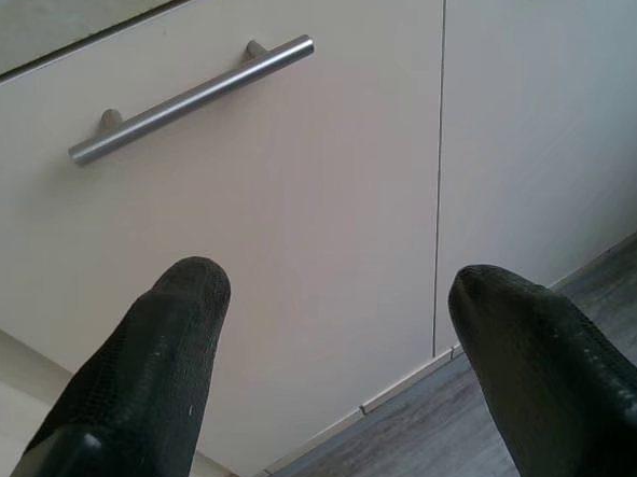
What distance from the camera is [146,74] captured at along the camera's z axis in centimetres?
22.7

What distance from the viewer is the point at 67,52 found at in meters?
0.202

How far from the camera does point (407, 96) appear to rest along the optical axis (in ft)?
1.143

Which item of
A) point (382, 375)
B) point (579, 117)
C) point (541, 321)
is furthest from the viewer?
point (382, 375)

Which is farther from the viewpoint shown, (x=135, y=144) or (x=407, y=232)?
(x=407, y=232)

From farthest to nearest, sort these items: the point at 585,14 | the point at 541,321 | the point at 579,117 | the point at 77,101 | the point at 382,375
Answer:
the point at 382,375, the point at 579,117, the point at 585,14, the point at 77,101, the point at 541,321

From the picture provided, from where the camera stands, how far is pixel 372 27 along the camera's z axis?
0.285m

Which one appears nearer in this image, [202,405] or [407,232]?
[202,405]

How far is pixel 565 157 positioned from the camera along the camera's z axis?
53.6 cm

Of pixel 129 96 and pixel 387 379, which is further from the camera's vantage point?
pixel 387 379

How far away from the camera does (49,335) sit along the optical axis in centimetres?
31.1

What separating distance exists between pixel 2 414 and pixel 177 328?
353mm

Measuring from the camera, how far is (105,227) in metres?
0.271

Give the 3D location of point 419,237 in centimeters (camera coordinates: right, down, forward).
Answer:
(11.3, -0.1, 49.6)

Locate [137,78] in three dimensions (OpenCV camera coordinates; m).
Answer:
(-0.095, -0.084, 0.226)

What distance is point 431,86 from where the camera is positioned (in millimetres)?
354

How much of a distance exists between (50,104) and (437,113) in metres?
0.291

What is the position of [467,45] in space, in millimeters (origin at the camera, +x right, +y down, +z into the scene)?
(117, -153, 345)

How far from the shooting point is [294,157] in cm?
32.3

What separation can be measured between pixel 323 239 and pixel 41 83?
0.260m

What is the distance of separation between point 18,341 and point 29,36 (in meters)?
0.217

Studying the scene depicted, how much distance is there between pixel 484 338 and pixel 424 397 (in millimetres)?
808

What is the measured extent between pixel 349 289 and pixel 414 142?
185 mm
